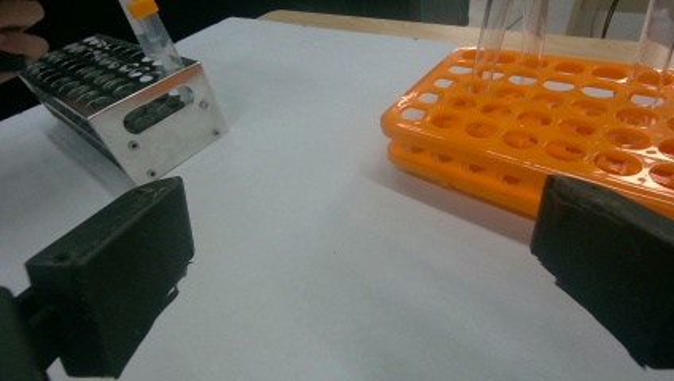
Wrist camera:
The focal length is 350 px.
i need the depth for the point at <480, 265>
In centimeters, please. 19.3 cm
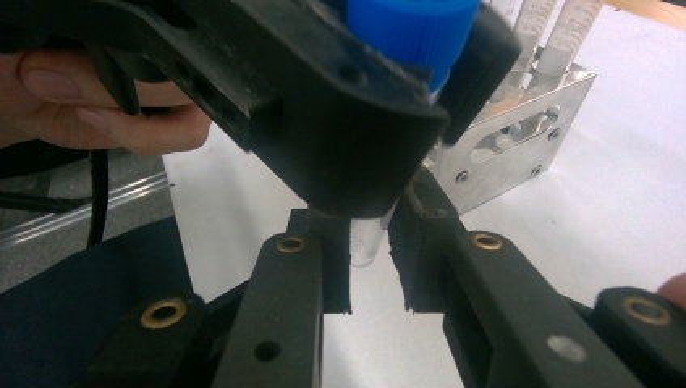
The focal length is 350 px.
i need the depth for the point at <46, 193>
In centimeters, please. 123.3 cm
